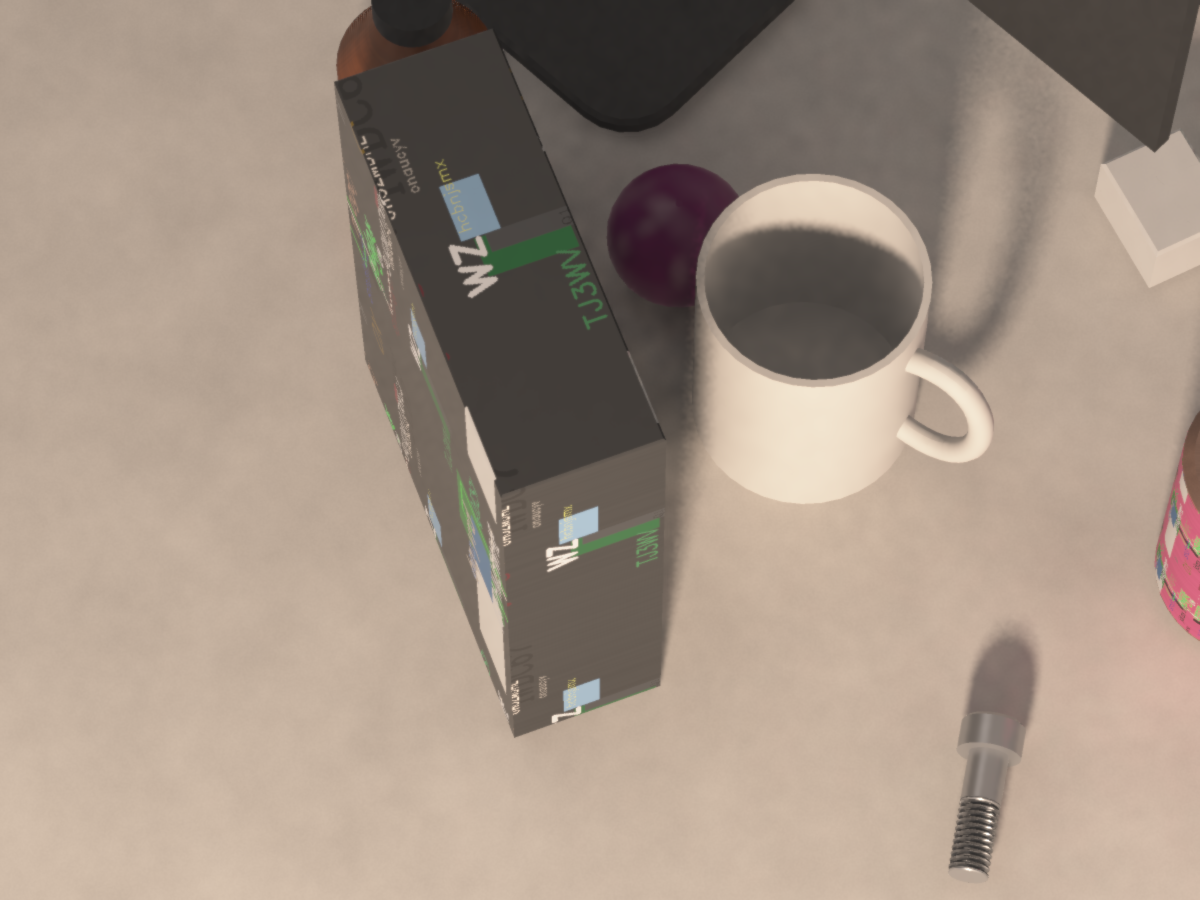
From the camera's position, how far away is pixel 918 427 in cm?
189.9

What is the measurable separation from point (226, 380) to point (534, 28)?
194mm

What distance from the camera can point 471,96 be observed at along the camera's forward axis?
1.722 m

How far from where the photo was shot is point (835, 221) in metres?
1.879

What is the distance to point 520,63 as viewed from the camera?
1.994m

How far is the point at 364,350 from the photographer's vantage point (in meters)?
1.934

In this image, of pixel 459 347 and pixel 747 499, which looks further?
pixel 747 499

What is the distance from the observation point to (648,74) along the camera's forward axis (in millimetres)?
1983

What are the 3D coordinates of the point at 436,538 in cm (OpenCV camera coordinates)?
(-6.4, 3.4, 191.0)

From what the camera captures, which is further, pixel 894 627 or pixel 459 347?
pixel 894 627

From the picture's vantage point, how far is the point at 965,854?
6.042 ft

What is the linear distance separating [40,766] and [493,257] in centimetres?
31.5

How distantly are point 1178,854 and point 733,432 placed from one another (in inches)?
9.18

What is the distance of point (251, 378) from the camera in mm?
1941

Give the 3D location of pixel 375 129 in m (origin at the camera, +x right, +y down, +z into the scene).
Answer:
(-0.079, -0.112, 1.717)

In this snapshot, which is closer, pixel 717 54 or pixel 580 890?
pixel 580 890

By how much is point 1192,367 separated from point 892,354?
0.571 feet
